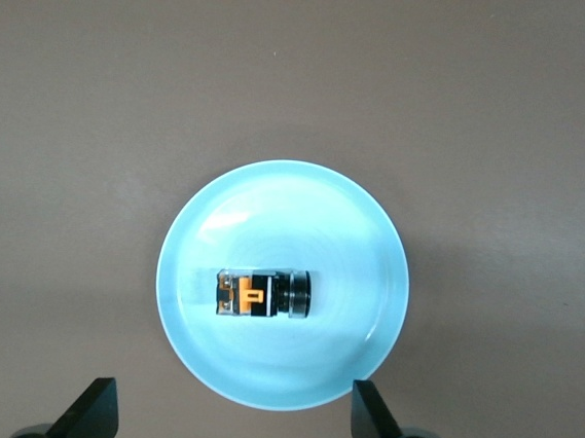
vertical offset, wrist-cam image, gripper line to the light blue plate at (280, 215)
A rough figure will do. up: 77 mm
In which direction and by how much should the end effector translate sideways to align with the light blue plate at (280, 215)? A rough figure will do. right: 26 mm
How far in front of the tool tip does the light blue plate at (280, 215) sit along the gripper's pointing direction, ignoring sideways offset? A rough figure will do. about 146 mm
